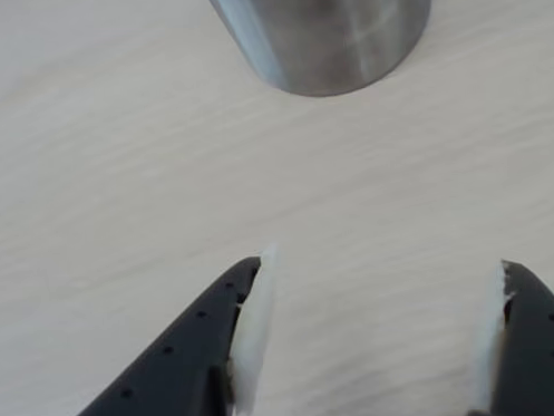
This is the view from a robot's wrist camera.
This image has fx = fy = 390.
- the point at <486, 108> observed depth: 176 mm
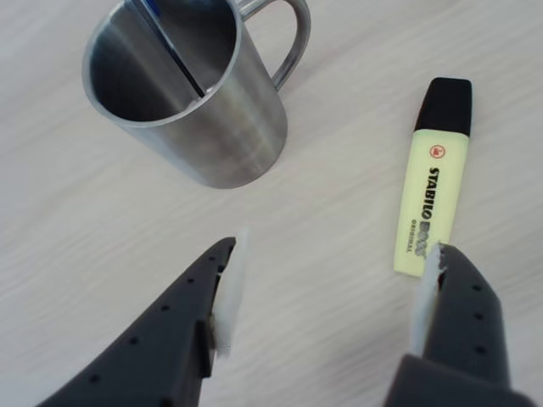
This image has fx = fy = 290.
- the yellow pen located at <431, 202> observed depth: 207 mm
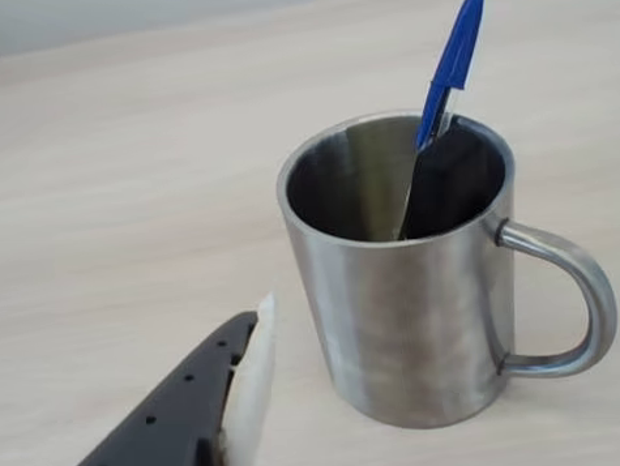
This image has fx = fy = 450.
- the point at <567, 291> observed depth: 282 mm
